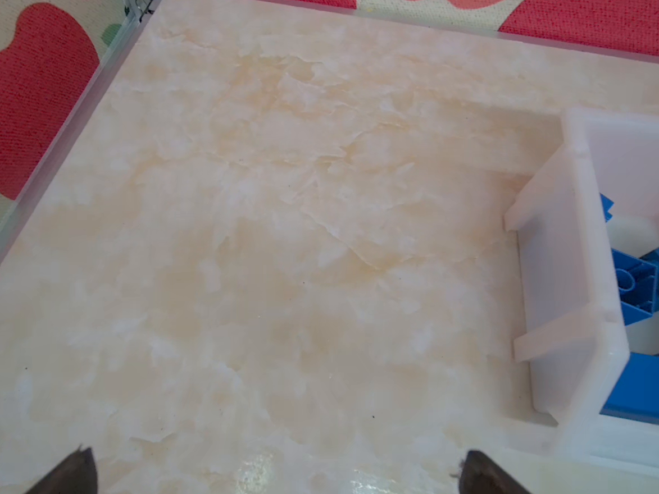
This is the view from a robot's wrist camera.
Operator: Guess how far point (423, 37) is from the lens. Measure in cm.
Robot: about 39.3 centimeters
Operator: whether point (387, 54) is farther from the viewer than point (323, 280)
(Y/N)
Robot: Y
Operator: Need depth of point (159, 460) from the camera. Measure in cm.
Robot: about 21.1 centimeters
Operator: Which lies at a shorter distance from the camera: point (114, 32) or point (276, 164)?
Robot: point (276, 164)
Operator: Say the depth of point (142, 16). Measure in cm.
Robot: about 40.7 centimeters
Operator: need distance point (323, 280) to point (142, 16)
Measure in cm.
Robot: about 36.6 centimeters
